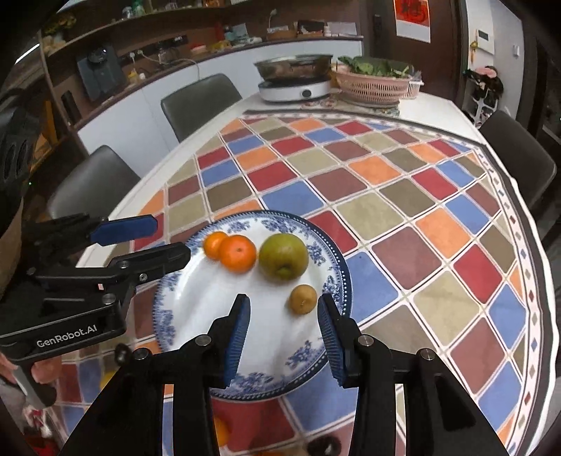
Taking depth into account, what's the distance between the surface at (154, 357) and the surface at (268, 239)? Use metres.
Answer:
0.154
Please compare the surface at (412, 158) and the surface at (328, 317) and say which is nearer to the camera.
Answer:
surface at (328, 317)
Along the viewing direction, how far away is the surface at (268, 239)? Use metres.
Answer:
0.208
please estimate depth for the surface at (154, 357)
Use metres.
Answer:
0.067
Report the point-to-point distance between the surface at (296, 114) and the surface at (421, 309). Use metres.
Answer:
0.542
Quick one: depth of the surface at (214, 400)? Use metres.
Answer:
0.157
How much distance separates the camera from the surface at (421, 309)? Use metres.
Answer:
0.180
